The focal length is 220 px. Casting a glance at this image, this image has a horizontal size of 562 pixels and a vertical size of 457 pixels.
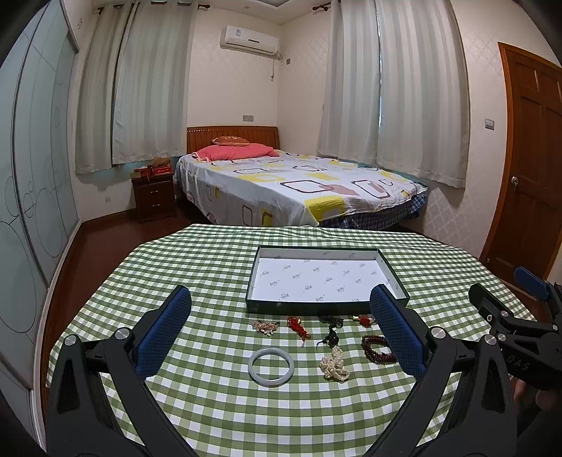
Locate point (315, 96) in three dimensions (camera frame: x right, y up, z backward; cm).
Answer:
(42.5, 162.0, -231.7)

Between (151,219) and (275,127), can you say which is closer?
(151,219)

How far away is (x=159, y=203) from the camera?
2.01m

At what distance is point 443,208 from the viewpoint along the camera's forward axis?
1497 mm

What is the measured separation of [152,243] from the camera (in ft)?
2.01

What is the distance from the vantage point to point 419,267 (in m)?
0.53

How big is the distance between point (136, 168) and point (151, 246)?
79.37 inches

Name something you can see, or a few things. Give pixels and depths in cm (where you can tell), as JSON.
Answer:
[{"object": "pale ring", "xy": [270, 366]}, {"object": "table", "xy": [211, 404], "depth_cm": 20.8}, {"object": "low box", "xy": [327, 306], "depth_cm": 37.2}]

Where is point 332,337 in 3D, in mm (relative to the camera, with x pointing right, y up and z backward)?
(86, -185, -323)

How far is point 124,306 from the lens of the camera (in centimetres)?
35.3

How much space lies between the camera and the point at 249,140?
109.51 inches

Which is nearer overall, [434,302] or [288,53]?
[434,302]

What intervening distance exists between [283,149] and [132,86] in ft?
7.34

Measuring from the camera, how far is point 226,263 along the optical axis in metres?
0.54

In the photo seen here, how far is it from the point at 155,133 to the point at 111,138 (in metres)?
0.52

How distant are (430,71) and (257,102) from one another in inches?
90.18

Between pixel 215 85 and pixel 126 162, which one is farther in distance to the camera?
pixel 215 85

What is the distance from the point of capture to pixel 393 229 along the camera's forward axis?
143.8cm
